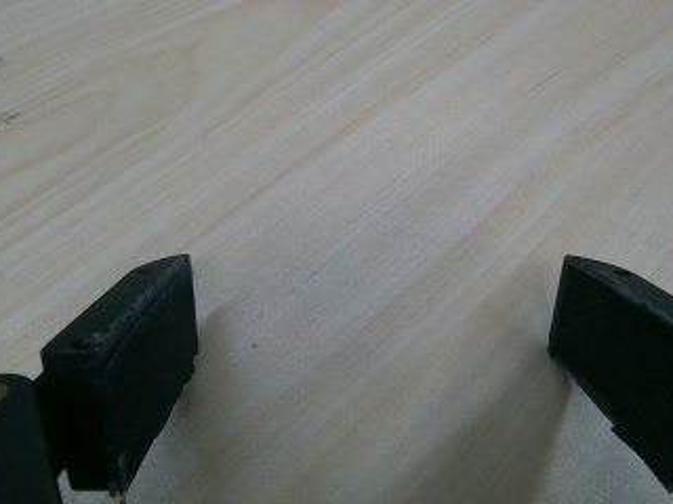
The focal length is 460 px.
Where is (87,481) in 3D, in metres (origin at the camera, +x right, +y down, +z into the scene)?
(-0.035, 0.032, 0.063)

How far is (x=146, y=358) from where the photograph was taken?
71mm

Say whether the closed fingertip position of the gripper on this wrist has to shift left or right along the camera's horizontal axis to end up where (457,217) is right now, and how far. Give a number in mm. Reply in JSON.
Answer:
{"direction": "right", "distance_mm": 23}

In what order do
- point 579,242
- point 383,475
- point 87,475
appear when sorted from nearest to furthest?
1. point 87,475
2. point 383,475
3. point 579,242

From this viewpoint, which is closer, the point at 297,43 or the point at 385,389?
the point at 385,389

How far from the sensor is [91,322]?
6.6cm

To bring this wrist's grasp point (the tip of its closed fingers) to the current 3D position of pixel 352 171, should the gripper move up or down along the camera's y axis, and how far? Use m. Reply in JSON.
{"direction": "up", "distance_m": 0.030}

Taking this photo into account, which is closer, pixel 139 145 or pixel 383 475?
pixel 383 475

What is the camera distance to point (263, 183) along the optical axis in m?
0.126

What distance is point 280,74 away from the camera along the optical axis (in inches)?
5.73

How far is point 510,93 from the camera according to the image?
142mm

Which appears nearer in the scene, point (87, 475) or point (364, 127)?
point (87, 475)

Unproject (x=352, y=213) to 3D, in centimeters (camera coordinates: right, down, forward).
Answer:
(0.4, -1.0, 12.2)

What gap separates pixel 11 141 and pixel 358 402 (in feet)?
0.408

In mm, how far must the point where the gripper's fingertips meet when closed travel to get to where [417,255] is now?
14

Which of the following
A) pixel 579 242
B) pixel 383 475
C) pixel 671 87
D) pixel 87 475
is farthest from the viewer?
pixel 671 87

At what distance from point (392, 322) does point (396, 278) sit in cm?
1.1

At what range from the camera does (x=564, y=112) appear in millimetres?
139

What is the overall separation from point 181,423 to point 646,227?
126mm

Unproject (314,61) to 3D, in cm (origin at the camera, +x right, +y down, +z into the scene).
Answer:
(-0.7, -6.2, 14.8)

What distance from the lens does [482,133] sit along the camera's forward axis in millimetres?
135

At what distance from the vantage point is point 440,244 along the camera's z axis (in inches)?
4.64

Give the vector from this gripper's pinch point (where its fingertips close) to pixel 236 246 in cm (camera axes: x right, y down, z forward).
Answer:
(-3.5, -0.9, 0.4)

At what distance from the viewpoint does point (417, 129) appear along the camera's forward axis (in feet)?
0.444

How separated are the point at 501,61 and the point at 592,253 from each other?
0.071m

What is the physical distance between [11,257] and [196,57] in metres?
0.082

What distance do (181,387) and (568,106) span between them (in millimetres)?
135
